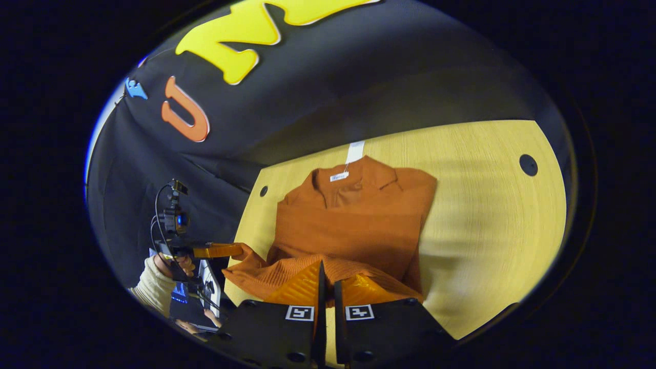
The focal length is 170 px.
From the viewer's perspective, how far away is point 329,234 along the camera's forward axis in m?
0.34

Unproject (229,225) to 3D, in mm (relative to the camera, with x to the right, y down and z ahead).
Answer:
(-684, 290, 955)

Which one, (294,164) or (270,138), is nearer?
(270,138)

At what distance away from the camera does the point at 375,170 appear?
1.115 feet

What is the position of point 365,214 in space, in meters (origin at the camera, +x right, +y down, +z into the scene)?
(0.072, 0.058, 0.315)

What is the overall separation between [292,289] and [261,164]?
71.2cm

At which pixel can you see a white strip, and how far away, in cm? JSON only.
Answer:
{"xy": [354, 152], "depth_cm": 44.7}

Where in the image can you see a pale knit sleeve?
(151, 287)

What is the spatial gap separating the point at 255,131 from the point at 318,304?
18.06 inches

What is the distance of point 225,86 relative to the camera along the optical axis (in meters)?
0.23

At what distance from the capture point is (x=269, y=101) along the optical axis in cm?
28.4

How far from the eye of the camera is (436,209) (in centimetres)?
24.7

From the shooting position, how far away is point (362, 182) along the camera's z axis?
363 millimetres

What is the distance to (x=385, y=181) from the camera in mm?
322

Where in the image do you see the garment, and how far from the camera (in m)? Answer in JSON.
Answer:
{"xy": [359, 220], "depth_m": 0.316}

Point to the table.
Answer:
[487,215]

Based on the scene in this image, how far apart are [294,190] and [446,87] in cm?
49.6

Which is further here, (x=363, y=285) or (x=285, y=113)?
(x=285, y=113)

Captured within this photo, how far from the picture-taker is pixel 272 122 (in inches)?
14.12

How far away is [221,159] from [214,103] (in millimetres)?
467

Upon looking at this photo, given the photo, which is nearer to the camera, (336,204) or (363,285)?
(363,285)
